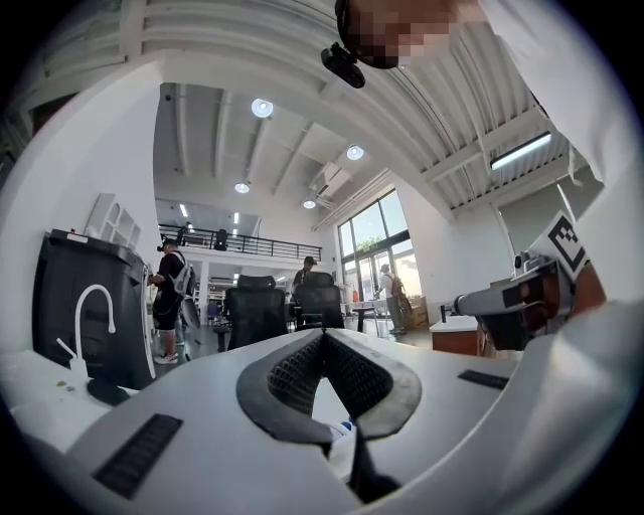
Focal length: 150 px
Query: Is point column 329, row 245 farther from the camera than point column 446, row 230? Reply YES or NO.
Result: YES
Query: Is point column 269, row 174 farther from the camera than point column 403, row 333? Reply YES or NO.
Result: YES
Query: Is point column 369, row 119 farther from the camera than point column 230, row 199? Reply YES or NO.
Result: NO
